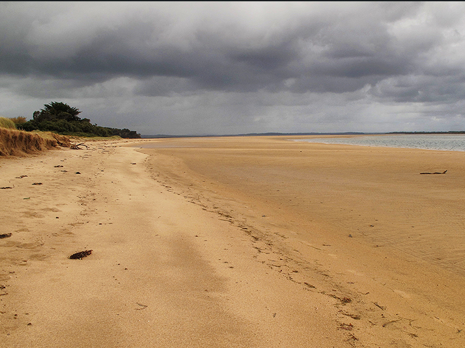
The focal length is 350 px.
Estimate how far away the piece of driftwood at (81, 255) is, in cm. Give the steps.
Endpoints: (68, 258), (92, 252)
Actual span: about 25.8 cm
Span in the image = sqrt((92 - 68)^2 + (258 - 252)^2) = 25 px
Depth = focal length * actual span / span in the image = 350 * 25.8 / 25 = 361.2 cm
